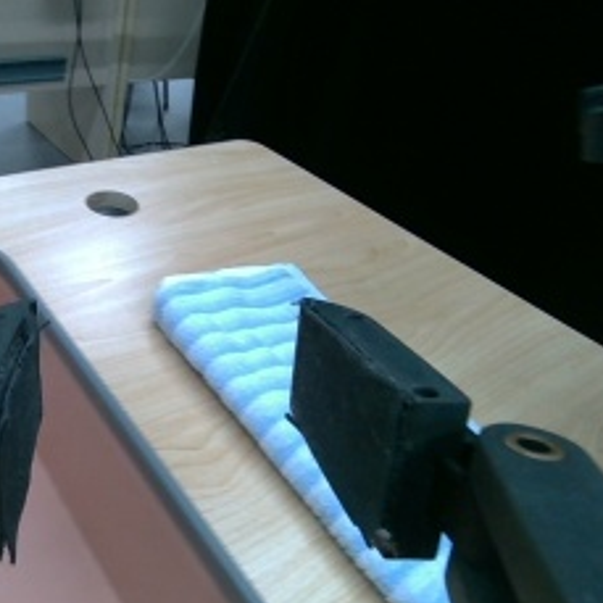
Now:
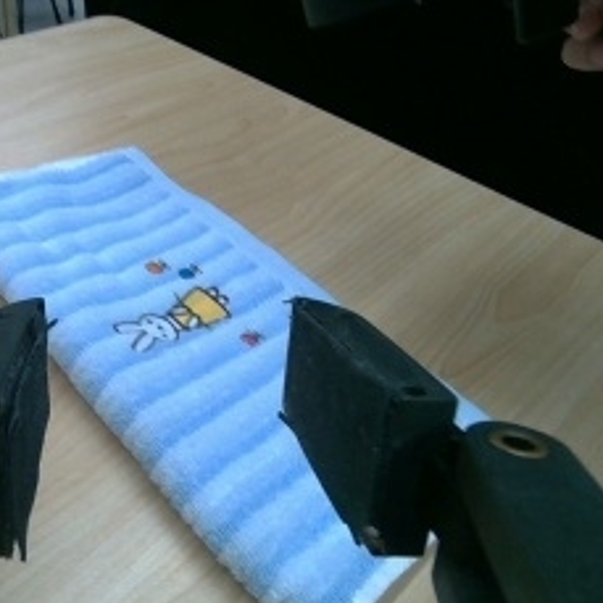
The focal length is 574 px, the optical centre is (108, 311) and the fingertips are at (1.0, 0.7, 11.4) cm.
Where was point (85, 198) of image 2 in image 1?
[258, 301]
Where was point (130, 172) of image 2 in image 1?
[290, 284]
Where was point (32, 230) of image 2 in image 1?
[222, 322]
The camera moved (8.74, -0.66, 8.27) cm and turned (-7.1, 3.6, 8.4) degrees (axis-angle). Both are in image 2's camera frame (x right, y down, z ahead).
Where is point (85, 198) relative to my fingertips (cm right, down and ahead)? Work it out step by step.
Match in image 1: (258, 301)
Lens distortion: small
Without the rotation = (258, 301) rotated by (7.1, -3.6, -8.4) degrees = (213, 211)
Parallax in x = 213 - 85 = 128 px
Pixels from centre = 213 - 108 = 105 px
Depth = (focal length * move right - pixels from centre * move ahead) / parallax = (574 * 8.74 - 105 * 8.27) / 128 = (5016.76 - 868.35) / 128 = 4148.41 / 128 = 32.4 cm
Right of the camera = (x - centre x) * depth / focal length = (85 - 108) * 32.4 / 574 = -1.3 cm
Down from the camera = (y - centre y) * depth / focal length = (198 - 311) * 32.4 / 574 = -6.4 cm
From the fingertips = (right, down, depth) - fingertips = (-1.3, -6.4, 32.4) - (1.0, 0.7, 11.4) = (-2.3, -7.1, 21.0) cm
Between the fingers? no
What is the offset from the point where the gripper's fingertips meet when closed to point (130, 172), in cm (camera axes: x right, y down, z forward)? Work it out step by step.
Match in image 1: (290, 284)
Lens distortion: small
Without the rotation = (290, 284) rotated by (7.1, -3.6, -8.4) degrees = (243, 189)
Parallax in x = 243 - 130 = 113 px
Pixels from centre = 243 - 108 = 135 px
Depth = (focal length * move right - pixels from centre * move ahead) / parallax = (574 * 8.74 - 135 * 8.27) / 113 = (5016.76 - 1116.45) / 113 = 3900.31 / 113 = 34.5 cm
Right of the camera = (x - centre x) * depth / focal length = (130 - 108) * 34.5 / 574 = 1.3 cm
Down from the camera = (y - centre y) * depth / focal length = (172 - 311) * 34.5 / 574 = -8.4 cm
From the fingertips = (right, down, depth) - fingertips = (1.3, -8.4, 34.5) - (1.0, 0.7, 11.4) = (0.3, -9.1, 23.1) cm
Between the fingers? no
